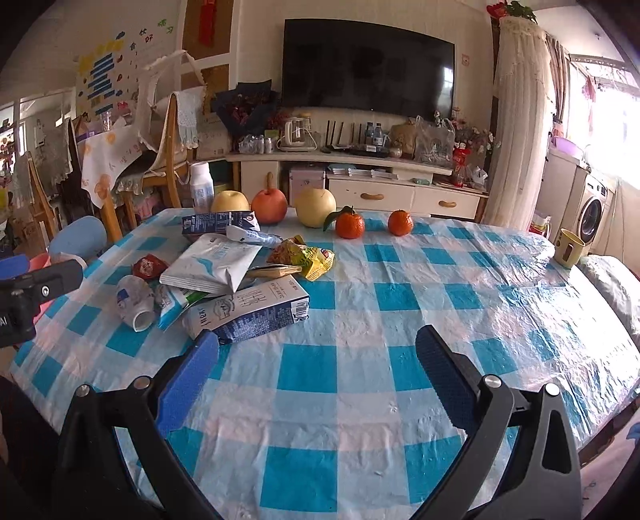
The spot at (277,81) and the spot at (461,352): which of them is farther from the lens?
the spot at (277,81)
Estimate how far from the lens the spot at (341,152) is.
1.48 metres
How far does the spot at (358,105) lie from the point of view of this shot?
1.41 metres
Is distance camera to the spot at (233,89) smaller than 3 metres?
yes
